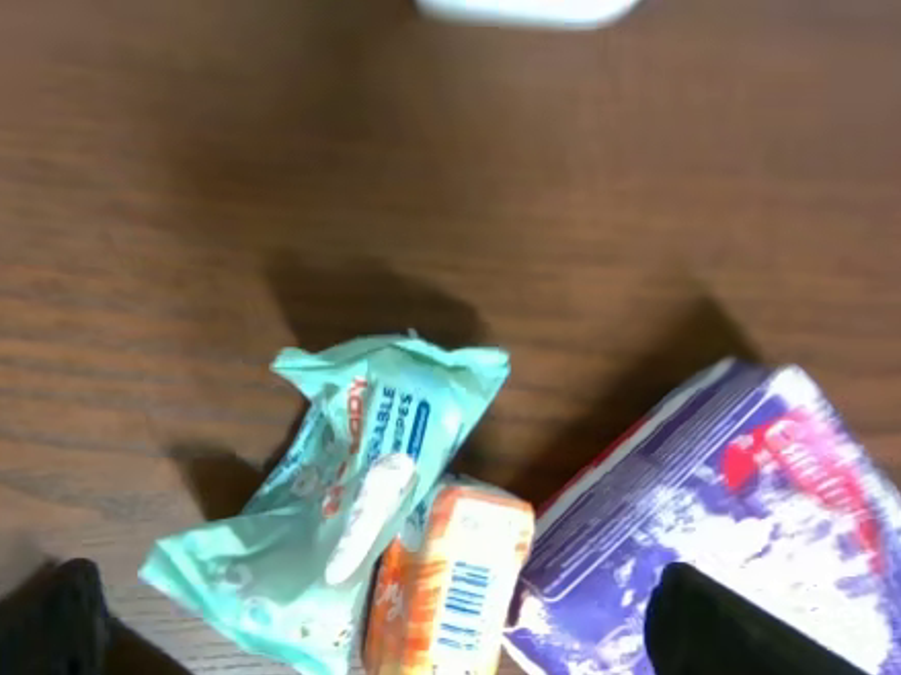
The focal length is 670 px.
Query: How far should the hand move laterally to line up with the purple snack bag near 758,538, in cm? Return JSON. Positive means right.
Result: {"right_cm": 11.3}
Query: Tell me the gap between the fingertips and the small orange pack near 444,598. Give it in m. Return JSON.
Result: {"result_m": 0.096}
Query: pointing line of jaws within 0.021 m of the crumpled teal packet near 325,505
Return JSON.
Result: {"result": false}
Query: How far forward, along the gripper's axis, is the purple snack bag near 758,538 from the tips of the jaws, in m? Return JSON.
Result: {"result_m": 0.080}
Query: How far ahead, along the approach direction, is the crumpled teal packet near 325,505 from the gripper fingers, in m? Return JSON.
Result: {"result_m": 0.085}
